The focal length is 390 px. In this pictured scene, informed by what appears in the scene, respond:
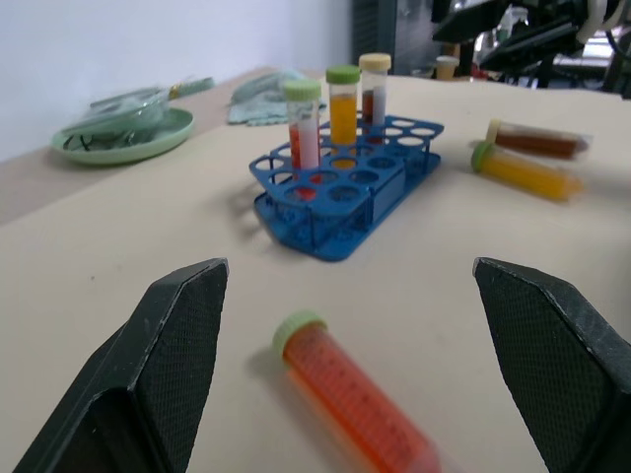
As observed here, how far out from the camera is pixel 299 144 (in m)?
0.348

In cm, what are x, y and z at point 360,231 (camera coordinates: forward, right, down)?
(34.4, 3.9, -0.6)

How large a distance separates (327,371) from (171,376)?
0.490 ft

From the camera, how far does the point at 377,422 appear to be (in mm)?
183

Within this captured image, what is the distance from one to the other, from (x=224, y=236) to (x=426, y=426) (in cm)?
23.3

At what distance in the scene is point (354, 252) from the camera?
325mm

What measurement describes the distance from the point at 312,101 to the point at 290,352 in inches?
8.28

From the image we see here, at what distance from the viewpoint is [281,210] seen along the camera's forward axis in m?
0.379

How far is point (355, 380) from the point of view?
20.1 centimetres

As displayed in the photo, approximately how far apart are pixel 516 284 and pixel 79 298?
308mm

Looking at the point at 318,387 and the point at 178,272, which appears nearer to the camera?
the point at 178,272

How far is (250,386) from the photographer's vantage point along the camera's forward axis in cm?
21.8

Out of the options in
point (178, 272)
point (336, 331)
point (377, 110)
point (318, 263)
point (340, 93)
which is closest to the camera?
point (178, 272)

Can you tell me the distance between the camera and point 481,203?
38.3 cm

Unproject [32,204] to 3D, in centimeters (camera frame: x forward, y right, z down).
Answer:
(43.3, -32.1, -3.8)

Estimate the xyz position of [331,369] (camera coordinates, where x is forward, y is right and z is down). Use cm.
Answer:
(20.6, 0.8, 7.0)

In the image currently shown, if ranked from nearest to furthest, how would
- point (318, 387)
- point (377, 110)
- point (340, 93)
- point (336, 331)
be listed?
point (318, 387) → point (336, 331) → point (340, 93) → point (377, 110)

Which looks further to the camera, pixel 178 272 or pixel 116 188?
pixel 116 188

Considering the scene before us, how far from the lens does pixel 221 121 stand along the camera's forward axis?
641 mm

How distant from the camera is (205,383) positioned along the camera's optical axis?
0.082m

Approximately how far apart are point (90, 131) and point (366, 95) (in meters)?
0.363

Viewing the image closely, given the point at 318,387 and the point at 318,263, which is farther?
the point at 318,263

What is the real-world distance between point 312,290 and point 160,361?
225mm
